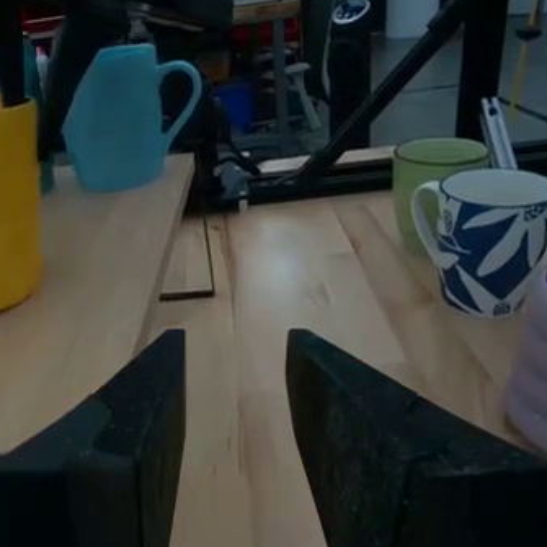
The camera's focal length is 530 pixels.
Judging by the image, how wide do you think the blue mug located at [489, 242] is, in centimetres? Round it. 10 centimetres.
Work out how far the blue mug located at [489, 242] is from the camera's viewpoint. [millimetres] 402 millimetres.
